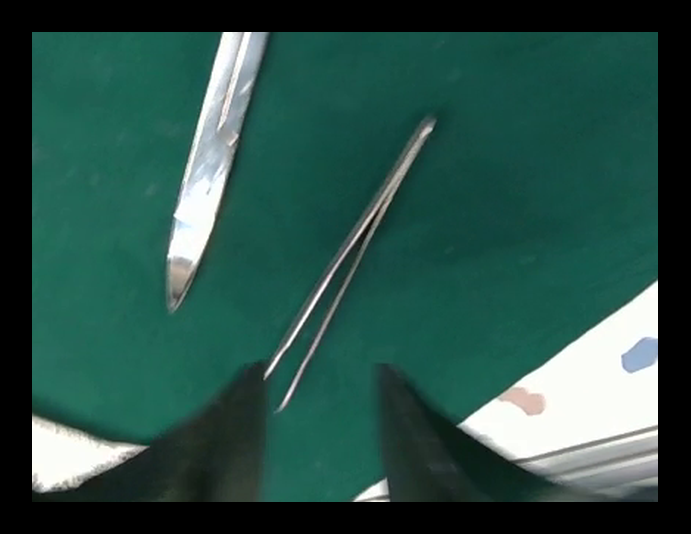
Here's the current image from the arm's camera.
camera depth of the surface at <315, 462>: 22.0 cm
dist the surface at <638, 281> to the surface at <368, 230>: 8.0 cm
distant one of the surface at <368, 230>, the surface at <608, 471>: the surface at <608, 471>
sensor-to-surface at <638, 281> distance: 17.0 cm
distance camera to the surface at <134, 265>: 17.9 cm
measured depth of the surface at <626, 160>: 15.2 cm
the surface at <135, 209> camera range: 16.9 cm
